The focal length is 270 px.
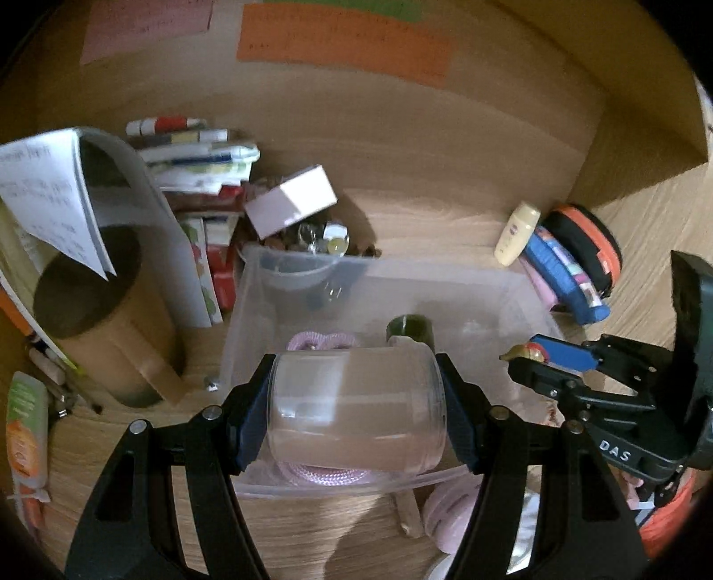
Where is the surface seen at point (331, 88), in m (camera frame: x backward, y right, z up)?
(-0.206, -0.023, 0.187)

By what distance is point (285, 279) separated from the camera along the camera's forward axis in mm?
218

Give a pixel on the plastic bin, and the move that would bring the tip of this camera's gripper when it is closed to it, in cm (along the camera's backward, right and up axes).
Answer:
(526, 286), offset (-10.4, 16.9, 3.7)

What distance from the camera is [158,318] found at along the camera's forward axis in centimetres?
14.3

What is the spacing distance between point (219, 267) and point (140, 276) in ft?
0.251

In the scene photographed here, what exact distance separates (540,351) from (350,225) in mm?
246

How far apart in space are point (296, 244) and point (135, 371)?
16.0cm

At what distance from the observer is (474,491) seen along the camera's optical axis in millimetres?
112

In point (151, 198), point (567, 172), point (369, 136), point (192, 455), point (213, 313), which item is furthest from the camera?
point (567, 172)

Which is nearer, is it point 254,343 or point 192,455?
point 192,455

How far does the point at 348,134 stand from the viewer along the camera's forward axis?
9.63 inches

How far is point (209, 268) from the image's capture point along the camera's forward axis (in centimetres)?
19.0

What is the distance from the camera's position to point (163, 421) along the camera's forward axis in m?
0.154

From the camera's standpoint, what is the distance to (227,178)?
0.147 m

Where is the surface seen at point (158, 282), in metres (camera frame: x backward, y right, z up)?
(-0.172, -0.153, 0.005)

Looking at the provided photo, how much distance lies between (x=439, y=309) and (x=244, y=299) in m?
0.185

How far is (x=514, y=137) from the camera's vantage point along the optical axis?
27.7cm

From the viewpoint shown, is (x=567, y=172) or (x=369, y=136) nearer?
(x=369, y=136)

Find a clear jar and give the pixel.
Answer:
(359, 411)

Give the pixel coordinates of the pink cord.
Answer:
(321, 341)
